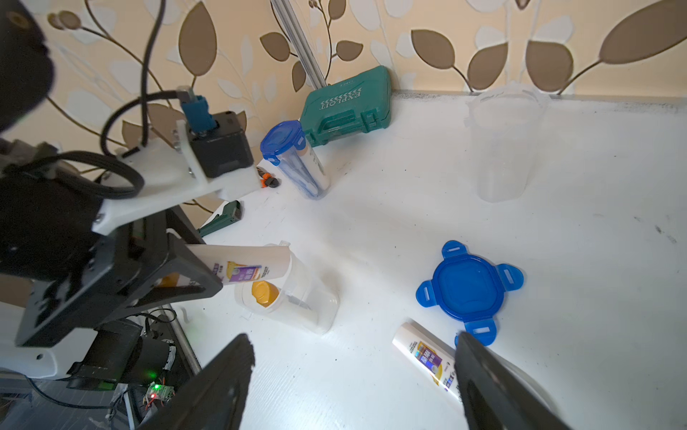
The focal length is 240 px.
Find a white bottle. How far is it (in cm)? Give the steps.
Location: (433, 360)
Edges: (424, 374), (448, 350)
Size in the image = sqrt((448 - 424)^2 + (374 - 350)^2) = 34 px
True size ≈ 4.0 cm
Distance from the camera = focal length * true size / size in the image = 240 * 4.0 / 34 = 28.2 cm
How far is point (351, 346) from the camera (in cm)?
33.6
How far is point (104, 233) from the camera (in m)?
0.146
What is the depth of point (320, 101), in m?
0.656
